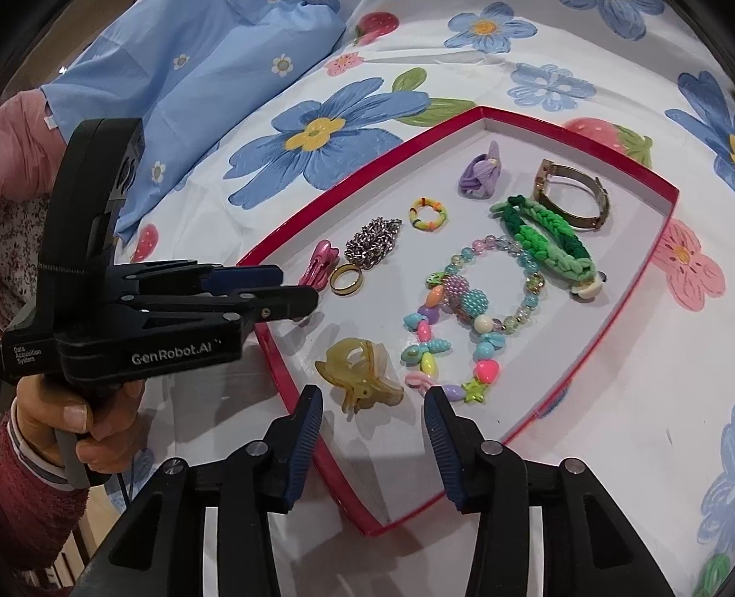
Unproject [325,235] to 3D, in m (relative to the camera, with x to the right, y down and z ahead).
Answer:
(-0.033, -0.051, 0.232)

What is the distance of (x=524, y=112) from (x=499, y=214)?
18.5cm

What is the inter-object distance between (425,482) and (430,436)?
32mm

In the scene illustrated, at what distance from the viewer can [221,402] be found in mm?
177

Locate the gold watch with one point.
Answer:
[571, 197]

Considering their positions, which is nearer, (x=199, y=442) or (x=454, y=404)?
(x=454, y=404)

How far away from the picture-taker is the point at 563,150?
0.632 ft

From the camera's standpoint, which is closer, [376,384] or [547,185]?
[376,384]

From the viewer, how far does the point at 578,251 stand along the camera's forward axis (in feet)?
0.443

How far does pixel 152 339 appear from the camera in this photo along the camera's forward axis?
8.1cm

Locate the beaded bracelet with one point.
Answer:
(478,318)

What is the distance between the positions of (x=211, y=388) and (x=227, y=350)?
113 mm

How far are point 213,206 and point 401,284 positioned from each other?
0.265m

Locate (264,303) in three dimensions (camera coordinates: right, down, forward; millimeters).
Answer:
(-52, 2, 141)

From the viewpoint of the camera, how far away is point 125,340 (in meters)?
0.074

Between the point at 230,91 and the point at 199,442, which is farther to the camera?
the point at 230,91

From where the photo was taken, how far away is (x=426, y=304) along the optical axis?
159mm

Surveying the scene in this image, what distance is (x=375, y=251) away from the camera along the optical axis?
0.669ft

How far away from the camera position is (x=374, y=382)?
130 millimetres

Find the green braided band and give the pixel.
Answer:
(544, 235)
